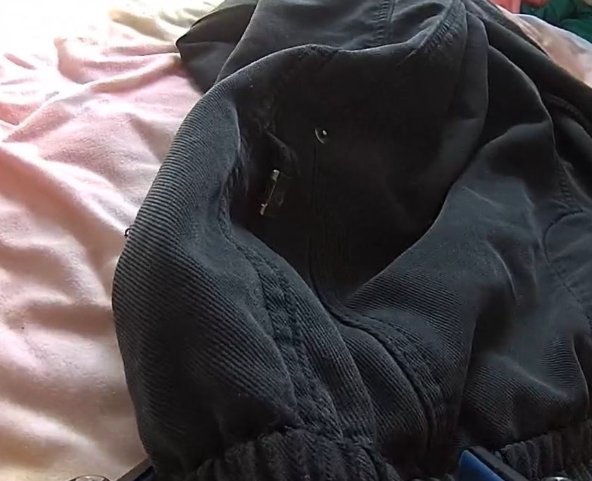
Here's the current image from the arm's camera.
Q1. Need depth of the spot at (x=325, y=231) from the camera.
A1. about 26.2 cm

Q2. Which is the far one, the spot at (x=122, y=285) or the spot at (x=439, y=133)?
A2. the spot at (x=439, y=133)

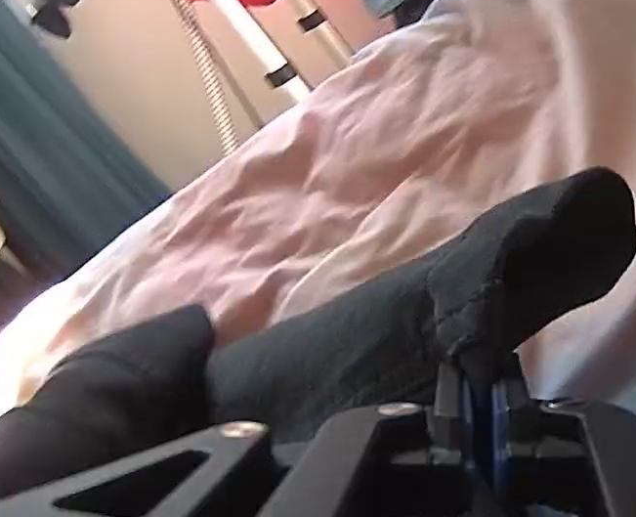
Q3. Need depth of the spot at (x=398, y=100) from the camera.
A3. about 50.2 cm

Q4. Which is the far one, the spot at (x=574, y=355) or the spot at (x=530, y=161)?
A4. the spot at (x=530, y=161)

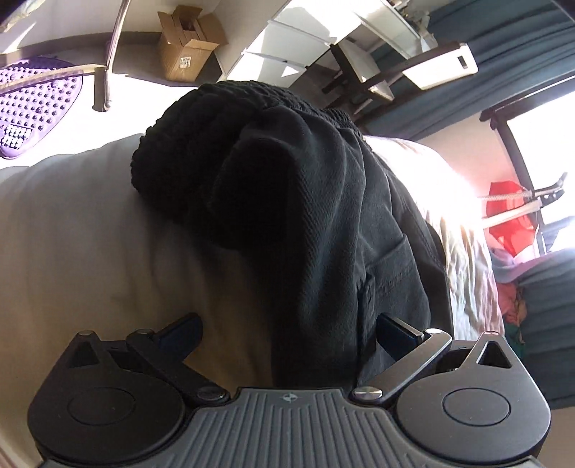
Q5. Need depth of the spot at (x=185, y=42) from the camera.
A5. about 76.3 cm

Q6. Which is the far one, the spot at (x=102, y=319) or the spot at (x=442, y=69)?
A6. the spot at (x=442, y=69)

